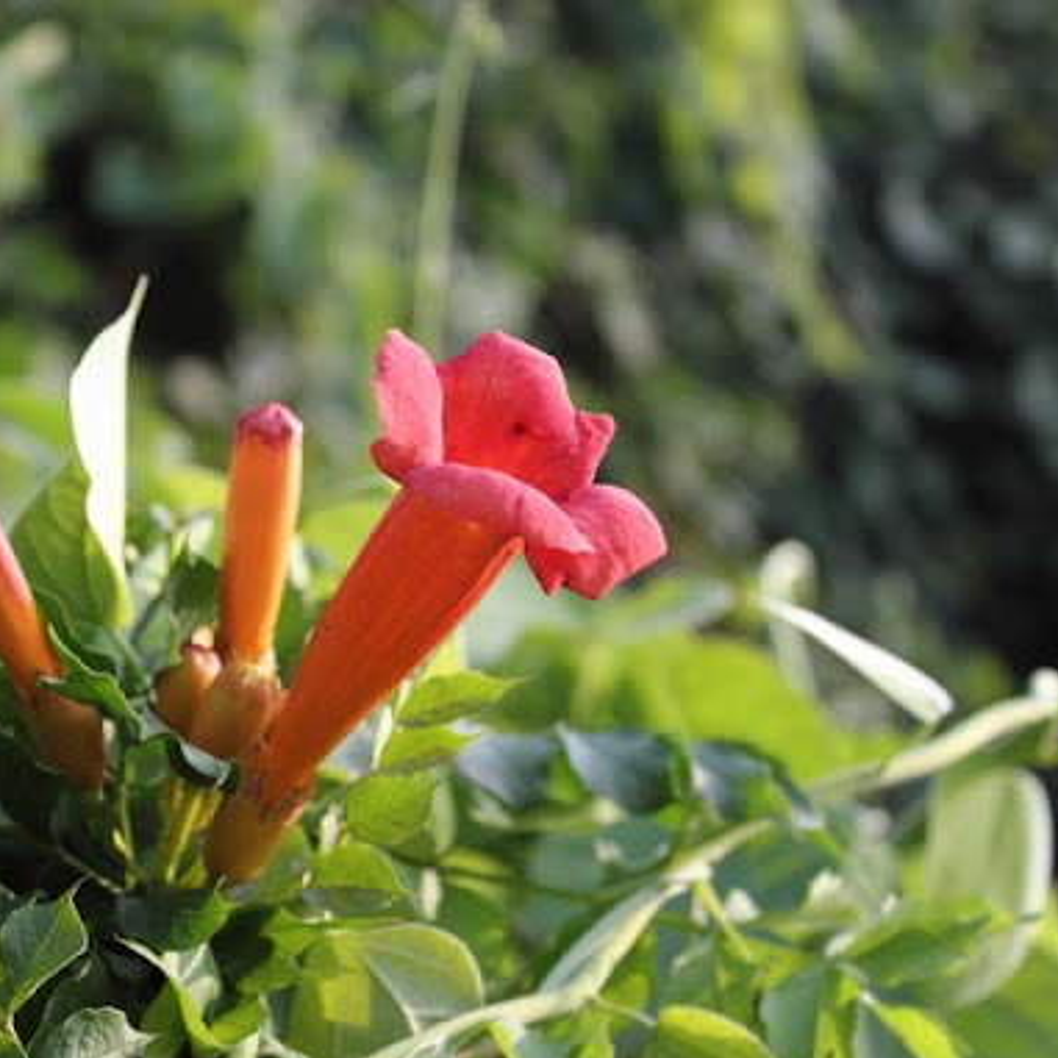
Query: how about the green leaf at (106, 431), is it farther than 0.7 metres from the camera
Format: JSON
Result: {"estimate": false}
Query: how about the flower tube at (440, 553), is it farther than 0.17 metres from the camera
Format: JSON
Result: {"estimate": true}
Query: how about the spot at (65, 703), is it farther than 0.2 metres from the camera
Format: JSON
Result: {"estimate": true}
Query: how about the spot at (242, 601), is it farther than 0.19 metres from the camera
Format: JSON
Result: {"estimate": true}
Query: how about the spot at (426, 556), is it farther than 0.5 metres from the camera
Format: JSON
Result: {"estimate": false}
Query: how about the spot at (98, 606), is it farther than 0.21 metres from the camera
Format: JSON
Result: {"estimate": true}
